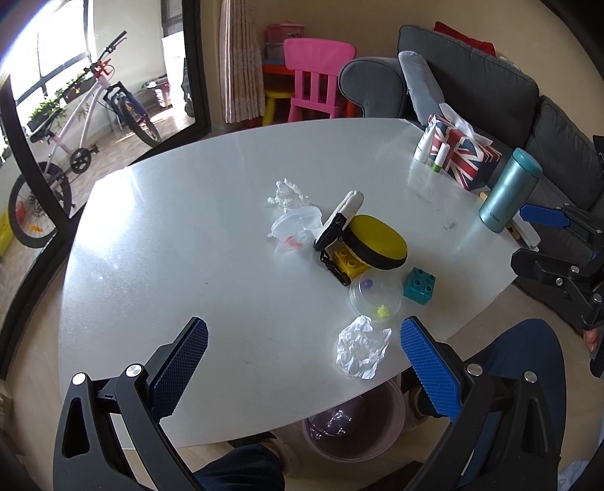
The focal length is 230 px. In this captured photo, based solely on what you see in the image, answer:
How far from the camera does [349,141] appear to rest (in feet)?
1.47

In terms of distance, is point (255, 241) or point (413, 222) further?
point (413, 222)

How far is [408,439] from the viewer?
0.47 metres

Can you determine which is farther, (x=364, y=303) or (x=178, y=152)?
(x=178, y=152)

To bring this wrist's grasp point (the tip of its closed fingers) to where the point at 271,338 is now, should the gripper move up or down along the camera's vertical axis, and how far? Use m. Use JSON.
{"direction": "down", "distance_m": 0.046}

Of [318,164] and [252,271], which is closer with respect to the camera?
[252,271]

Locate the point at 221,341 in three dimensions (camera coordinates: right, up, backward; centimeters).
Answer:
(-8.4, -8.5, -21.0)

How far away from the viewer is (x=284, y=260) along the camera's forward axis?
0.27 m

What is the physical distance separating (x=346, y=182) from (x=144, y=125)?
1.65 m

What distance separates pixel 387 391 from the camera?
1.378 feet

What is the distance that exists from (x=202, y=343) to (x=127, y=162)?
1722mm

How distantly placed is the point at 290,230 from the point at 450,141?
1.325ft

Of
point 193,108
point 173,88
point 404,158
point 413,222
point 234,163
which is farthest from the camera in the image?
point 173,88

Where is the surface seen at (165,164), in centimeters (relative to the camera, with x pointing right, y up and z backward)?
(-28.5, 18.8, -38.4)

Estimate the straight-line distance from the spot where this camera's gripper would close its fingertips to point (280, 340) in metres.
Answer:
0.10

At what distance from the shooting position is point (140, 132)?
0.98 m

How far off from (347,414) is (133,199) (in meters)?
0.70

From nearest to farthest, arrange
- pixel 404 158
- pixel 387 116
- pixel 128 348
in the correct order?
pixel 128 348
pixel 404 158
pixel 387 116

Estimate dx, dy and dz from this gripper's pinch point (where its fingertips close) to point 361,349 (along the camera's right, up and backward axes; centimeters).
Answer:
(5.3, -5.3, -7.1)

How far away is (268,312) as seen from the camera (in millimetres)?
232

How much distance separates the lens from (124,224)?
0.29 meters

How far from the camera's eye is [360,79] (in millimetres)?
575

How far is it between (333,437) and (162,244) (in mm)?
593

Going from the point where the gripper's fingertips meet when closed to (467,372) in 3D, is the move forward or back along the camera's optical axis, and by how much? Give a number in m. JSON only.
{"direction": "back", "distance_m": 0.069}

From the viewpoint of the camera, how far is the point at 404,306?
242 millimetres

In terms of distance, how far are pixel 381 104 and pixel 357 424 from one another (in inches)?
37.90

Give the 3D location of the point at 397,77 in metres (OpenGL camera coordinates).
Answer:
(0.284, 0.548, -0.513)
